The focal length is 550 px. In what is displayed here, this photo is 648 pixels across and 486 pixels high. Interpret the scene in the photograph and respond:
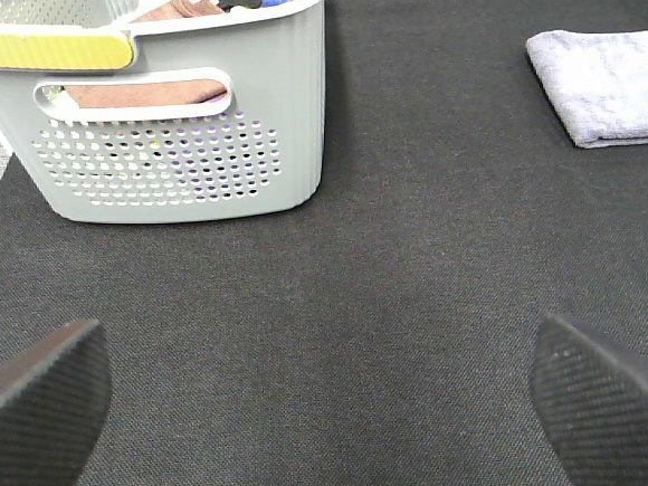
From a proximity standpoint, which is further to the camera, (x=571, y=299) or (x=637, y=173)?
(x=637, y=173)

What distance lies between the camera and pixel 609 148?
48.2 cm

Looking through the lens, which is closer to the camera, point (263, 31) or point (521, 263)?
point (263, 31)

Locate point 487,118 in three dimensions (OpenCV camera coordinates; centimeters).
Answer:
(15.1, -11.5, 50.6)

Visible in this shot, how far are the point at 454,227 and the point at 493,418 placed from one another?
0.15 m

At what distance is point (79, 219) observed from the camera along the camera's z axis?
438 mm

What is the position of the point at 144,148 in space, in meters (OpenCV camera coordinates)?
(-0.120, -0.064, 0.366)

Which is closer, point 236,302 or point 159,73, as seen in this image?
point 159,73

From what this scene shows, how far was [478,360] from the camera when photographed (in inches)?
14.56

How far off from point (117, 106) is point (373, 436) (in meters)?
0.27

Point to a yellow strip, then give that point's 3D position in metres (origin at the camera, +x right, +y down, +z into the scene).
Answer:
[44, 48], at (-0.150, -0.105, 0.292)

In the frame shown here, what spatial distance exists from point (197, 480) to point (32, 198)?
0.28 m

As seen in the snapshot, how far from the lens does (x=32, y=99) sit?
0.33 metres

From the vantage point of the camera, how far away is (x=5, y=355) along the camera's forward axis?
0.38m

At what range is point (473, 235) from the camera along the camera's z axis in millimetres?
428

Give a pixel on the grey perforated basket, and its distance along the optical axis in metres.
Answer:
(288, 101), 0.350 metres

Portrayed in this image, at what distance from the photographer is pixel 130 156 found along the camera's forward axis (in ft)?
1.23

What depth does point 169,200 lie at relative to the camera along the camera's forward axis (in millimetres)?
415

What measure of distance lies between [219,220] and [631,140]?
35.9 centimetres
